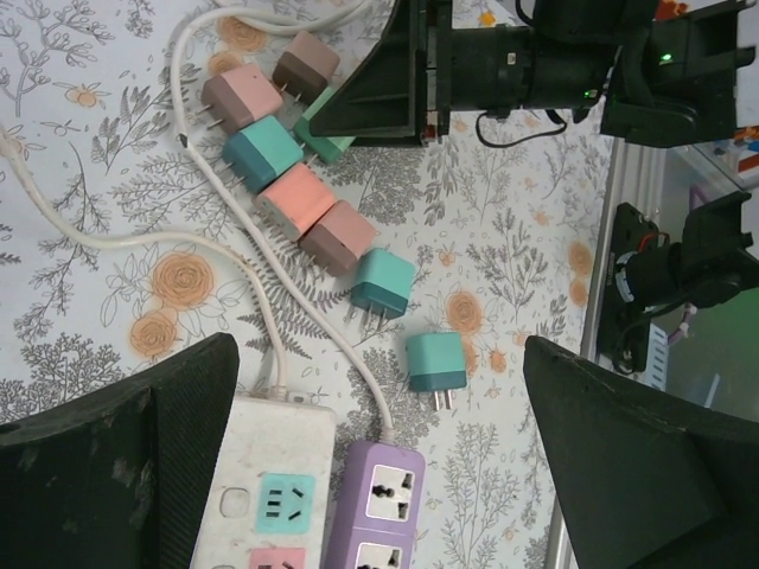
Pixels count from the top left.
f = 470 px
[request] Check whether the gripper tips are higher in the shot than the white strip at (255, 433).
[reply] yes
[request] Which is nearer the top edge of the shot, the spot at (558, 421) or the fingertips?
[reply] the fingertips
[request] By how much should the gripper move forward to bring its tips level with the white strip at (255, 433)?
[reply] 1.3 inches
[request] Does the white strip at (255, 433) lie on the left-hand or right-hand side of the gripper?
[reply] left
